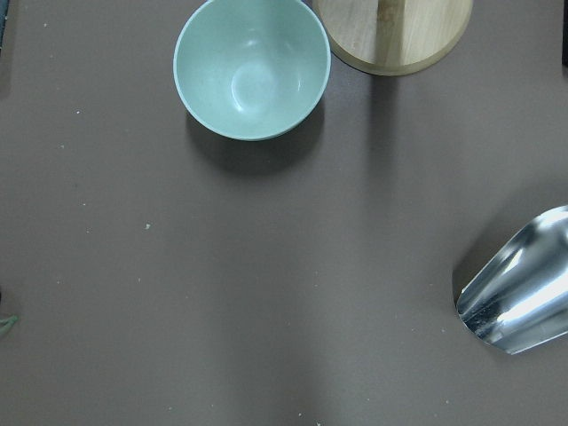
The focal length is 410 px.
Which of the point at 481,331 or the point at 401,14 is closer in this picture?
the point at 481,331

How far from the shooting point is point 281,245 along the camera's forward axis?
1.280ft

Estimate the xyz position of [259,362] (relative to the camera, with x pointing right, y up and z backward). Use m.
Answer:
(-0.024, -0.141, -0.384)

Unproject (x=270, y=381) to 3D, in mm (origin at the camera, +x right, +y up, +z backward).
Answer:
(-14, -158, -382)

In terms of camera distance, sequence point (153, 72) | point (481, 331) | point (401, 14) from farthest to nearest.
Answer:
point (153, 72) > point (401, 14) > point (481, 331)

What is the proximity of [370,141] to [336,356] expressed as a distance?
0.668 ft

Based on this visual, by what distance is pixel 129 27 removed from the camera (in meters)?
0.418

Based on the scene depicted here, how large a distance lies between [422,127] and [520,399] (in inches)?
10.28

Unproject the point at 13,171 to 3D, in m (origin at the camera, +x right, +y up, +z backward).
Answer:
(-0.277, 0.041, -0.417)

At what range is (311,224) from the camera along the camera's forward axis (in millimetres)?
389

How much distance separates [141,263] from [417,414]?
0.293m

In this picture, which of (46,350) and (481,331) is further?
(46,350)

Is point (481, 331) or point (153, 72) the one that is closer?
point (481, 331)

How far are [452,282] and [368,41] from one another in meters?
0.238

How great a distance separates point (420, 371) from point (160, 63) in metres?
0.387

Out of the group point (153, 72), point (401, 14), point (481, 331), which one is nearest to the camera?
point (481, 331)

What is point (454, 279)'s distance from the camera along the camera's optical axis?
1.231ft

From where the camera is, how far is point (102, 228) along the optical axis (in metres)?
0.406

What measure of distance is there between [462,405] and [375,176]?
22.1cm

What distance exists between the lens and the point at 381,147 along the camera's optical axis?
15.32 inches

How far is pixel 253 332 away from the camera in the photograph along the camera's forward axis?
1.269ft

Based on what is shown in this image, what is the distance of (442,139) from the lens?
0.385 metres

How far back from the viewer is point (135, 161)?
0.408 metres
